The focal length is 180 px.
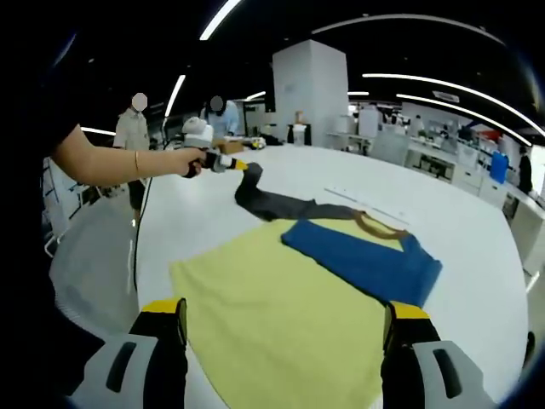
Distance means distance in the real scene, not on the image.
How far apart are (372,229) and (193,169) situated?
0.413m

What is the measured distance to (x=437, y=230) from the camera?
33.0 centimetres

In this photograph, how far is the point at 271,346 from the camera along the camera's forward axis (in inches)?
6.89

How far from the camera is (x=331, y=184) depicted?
597mm

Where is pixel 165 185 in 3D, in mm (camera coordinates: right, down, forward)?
(-599, -173, 780)

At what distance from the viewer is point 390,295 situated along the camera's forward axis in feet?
0.688

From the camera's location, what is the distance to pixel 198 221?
1.441 feet

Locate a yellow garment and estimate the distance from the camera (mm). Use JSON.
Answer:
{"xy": [282, 324], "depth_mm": 202}

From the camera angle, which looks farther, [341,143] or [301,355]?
[341,143]

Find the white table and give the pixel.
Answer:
(477, 239)

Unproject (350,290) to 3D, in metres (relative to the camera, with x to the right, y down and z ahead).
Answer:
(0.100, 0.106, 0.236)

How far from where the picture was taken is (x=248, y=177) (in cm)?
47.5

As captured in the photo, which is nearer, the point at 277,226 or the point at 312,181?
the point at 277,226

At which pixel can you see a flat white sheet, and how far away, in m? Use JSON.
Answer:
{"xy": [366, 203], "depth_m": 0.468}

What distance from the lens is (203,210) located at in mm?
494

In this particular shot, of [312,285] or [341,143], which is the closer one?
[312,285]

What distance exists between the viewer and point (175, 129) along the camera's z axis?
14.106ft

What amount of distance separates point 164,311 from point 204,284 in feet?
0.674

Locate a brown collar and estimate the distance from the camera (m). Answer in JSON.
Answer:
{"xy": [379, 226], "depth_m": 0.362}

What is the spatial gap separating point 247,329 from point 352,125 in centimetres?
281.3

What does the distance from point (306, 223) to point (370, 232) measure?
0.140 meters
